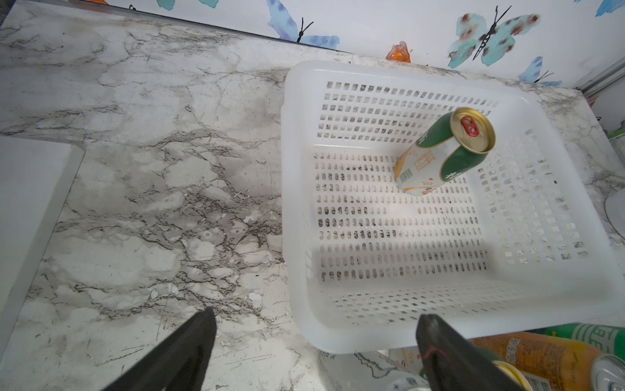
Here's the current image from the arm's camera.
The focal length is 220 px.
Determine whether the gold-topped green can is narrower than 130 millimetres. Yes or no?
Yes.

Camera-to-gold-topped green can range (mm)? No need to be exact.
227 millimetres.

